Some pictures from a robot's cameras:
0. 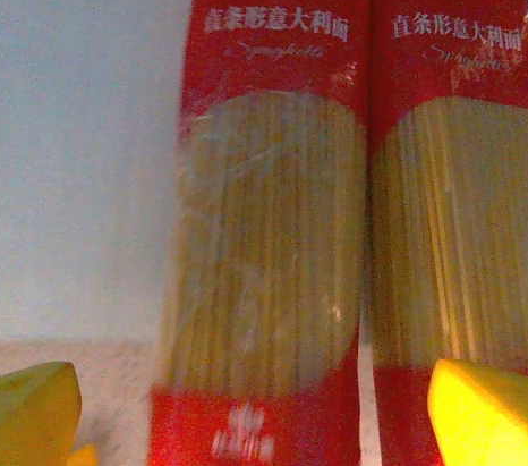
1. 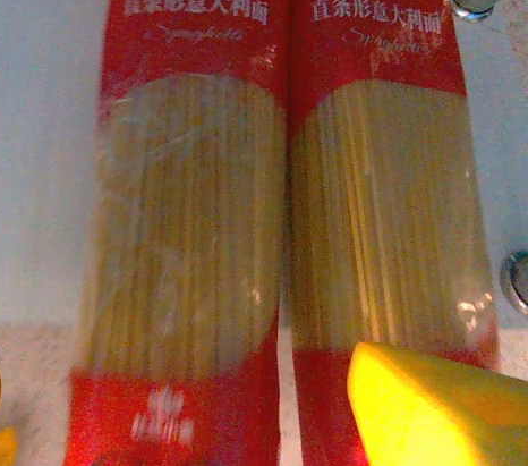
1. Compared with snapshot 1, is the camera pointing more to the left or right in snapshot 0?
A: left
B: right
A
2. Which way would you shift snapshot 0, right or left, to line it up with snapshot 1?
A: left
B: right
A
